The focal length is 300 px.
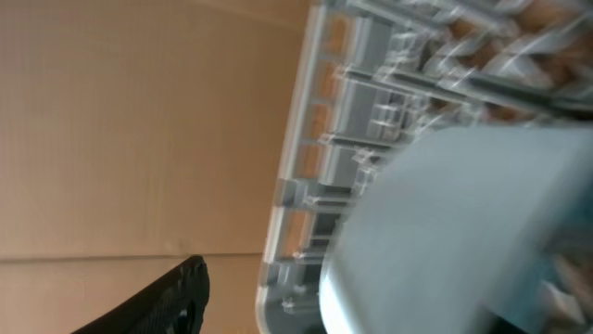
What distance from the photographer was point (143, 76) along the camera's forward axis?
1.291 ft

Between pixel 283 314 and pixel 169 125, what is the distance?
0.292 metres

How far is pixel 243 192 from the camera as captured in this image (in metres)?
0.500

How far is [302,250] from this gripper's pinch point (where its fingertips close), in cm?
24.8

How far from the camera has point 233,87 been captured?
439mm

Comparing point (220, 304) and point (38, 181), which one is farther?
point (220, 304)

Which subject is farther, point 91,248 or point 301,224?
point 91,248

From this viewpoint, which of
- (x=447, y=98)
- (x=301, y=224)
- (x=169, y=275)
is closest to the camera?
(x=169, y=275)

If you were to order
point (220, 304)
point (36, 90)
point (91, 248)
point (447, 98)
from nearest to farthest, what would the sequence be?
point (447, 98) < point (36, 90) < point (91, 248) < point (220, 304)

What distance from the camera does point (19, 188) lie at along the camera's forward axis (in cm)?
38.4

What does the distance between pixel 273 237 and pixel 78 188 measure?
29.3 centimetres

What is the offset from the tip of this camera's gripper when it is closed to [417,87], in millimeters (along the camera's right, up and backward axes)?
(77, 85, -98)

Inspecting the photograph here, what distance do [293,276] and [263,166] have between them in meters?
0.208

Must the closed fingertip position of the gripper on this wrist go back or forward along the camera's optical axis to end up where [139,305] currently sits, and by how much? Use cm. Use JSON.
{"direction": "back", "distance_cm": 3.0}

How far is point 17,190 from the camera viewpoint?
0.383 m

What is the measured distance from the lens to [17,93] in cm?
35.3

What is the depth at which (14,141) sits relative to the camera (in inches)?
14.41

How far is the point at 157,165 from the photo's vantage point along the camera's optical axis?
43.6cm

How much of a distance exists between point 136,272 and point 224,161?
0.746 ft

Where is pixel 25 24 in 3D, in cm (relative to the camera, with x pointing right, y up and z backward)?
(-30.9, 16.1, -33.7)

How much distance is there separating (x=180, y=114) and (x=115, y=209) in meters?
0.168

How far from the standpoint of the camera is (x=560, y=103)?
0.162 metres

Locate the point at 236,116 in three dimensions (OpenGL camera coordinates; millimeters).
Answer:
(-94, 77, -455)

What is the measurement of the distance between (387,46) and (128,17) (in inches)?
12.38

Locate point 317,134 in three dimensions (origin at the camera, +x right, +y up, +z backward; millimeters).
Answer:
(18, 32, -301)

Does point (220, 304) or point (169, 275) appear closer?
point (169, 275)

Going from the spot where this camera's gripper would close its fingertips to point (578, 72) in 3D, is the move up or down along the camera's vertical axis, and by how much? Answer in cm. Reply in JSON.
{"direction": "up", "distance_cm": 8.5}
